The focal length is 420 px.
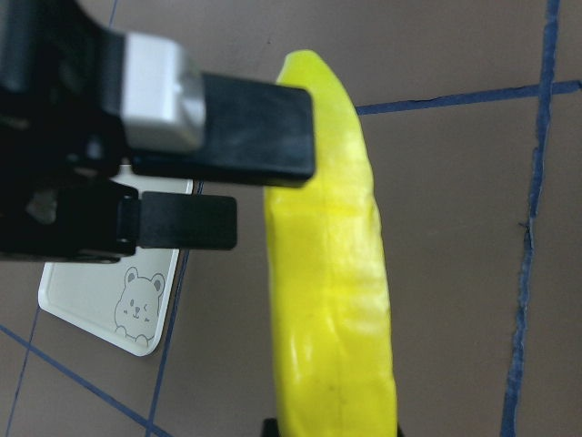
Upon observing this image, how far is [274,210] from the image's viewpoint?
4.85 inches

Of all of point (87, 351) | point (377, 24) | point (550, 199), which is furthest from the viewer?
point (87, 351)

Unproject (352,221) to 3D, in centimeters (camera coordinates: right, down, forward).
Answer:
(1.8, 0.1, 12.2)

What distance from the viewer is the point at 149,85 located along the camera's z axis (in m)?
0.082

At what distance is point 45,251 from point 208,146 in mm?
88

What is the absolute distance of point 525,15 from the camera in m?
0.352

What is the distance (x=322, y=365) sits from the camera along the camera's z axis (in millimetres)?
111

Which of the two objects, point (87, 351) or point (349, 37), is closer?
point (349, 37)

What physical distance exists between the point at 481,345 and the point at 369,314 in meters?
0.249

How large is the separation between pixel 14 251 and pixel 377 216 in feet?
0.380

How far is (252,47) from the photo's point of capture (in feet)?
1.857

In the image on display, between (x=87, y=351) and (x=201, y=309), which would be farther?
(x=87, y=351)

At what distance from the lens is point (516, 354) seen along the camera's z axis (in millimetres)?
306

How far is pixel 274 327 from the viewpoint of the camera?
4.70 inches

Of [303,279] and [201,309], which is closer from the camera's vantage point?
[303,279]

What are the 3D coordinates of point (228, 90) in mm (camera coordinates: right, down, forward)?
(-14, -29, 96)

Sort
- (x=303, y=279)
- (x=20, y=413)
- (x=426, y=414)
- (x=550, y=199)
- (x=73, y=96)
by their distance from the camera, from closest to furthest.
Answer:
(x=73, y=96) → (x=303, y=279) → (x=550, y=199) → (x=426, y=414) → (x=20, y=413)

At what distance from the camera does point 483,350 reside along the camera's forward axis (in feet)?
1.047

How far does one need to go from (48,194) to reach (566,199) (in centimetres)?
32.8

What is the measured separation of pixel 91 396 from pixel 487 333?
568mm

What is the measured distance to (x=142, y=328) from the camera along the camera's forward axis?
582mm

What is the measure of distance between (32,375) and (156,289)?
370mm

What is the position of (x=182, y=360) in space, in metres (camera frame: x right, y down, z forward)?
(-0.137, 0.178, 0.523)
